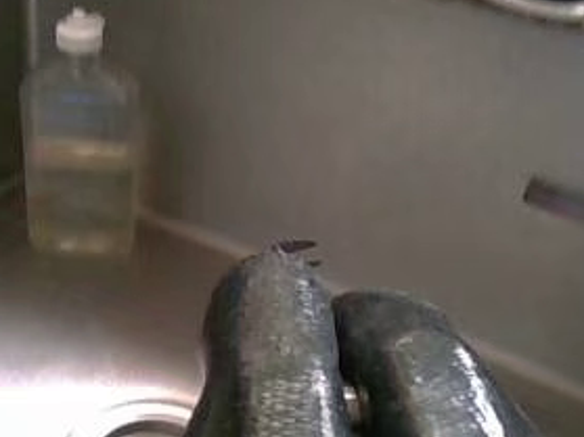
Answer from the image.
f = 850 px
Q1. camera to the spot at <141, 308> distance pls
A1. 55.5 cm

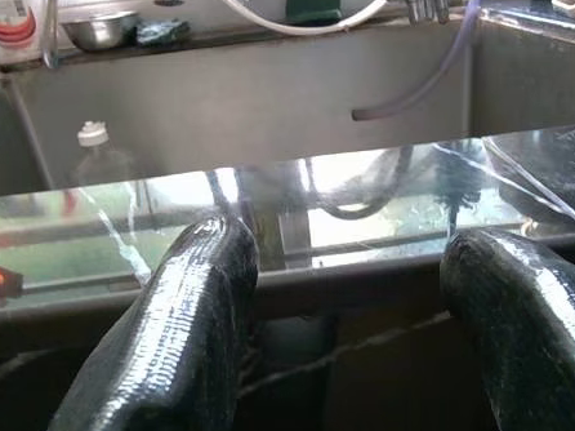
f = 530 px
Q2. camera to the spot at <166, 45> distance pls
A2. 56.5 cm

